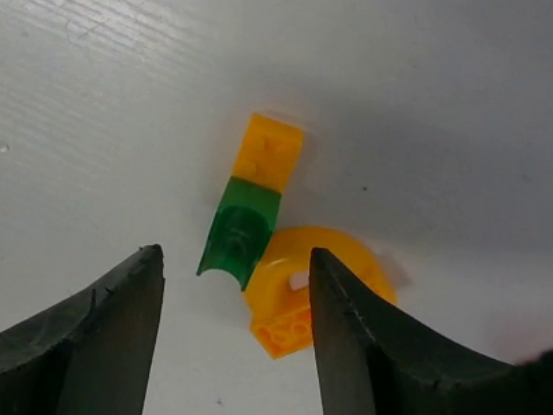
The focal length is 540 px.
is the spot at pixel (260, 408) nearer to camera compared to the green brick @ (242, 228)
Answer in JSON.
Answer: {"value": false}
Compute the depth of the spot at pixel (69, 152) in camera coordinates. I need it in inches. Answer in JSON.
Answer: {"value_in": 6.4}
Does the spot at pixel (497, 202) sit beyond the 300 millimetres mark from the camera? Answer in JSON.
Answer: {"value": false}
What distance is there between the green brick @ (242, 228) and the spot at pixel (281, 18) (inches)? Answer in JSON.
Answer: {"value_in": 2.2}
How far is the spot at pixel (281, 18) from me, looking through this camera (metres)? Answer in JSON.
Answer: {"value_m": 0.136}
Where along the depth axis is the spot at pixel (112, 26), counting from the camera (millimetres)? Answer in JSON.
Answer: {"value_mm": 141}
